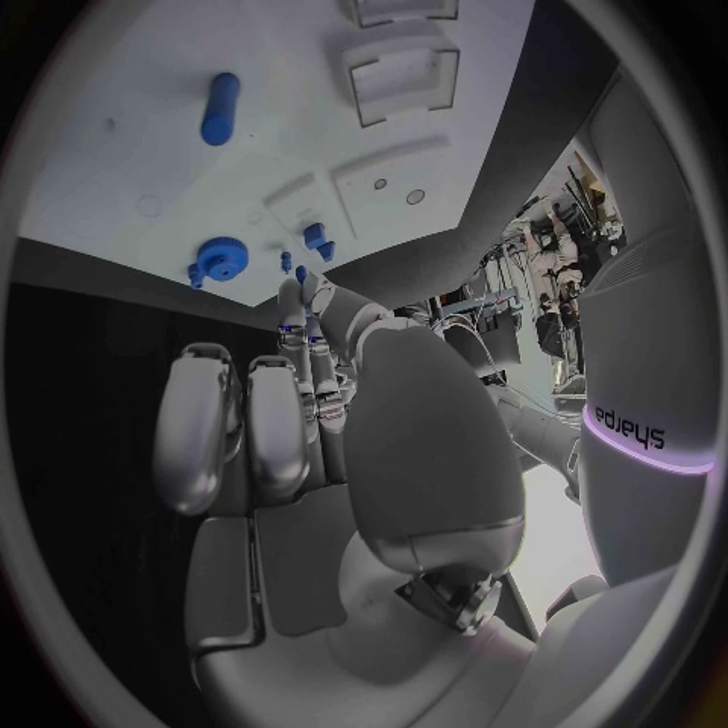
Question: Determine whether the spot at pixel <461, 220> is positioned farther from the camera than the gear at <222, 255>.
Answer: Yes.

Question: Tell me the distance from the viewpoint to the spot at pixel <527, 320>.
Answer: 238.2 cm.

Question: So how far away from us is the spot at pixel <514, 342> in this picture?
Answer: 127.9 cm.

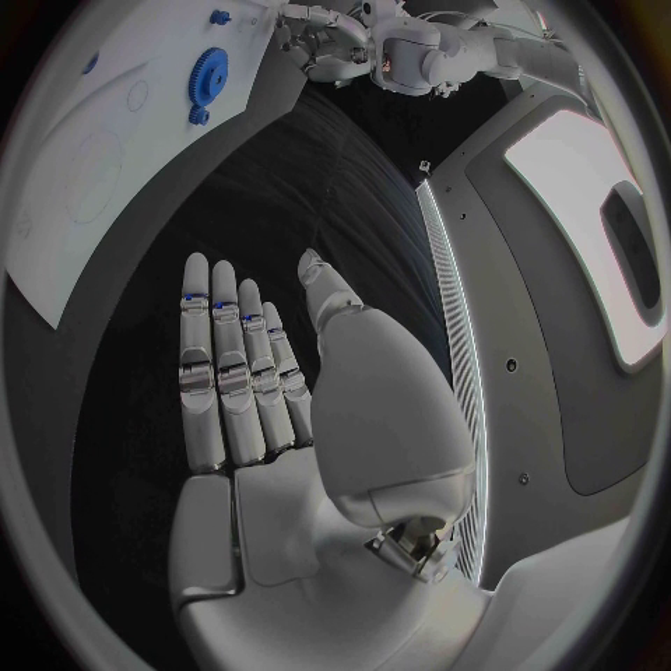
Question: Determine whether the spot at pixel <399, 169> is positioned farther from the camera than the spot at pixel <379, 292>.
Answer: Yes.

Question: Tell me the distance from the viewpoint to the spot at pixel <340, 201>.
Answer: 103.9 cm.

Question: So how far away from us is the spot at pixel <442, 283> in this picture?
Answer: 184.6 cm.

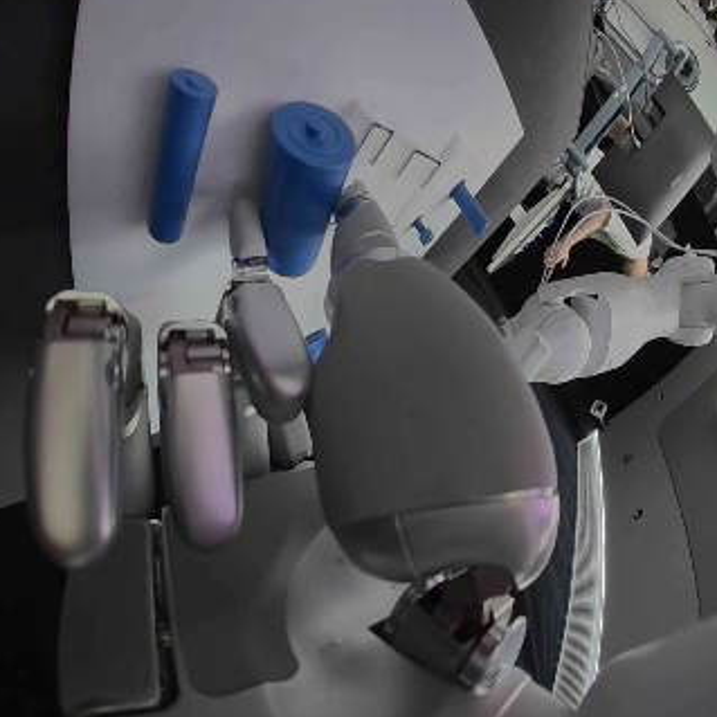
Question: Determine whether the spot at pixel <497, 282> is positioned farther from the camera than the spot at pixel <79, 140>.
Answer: Yes.

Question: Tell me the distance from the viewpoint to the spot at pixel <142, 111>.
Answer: 6.0 cm.

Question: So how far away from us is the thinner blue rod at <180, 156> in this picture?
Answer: 6.8 cm.

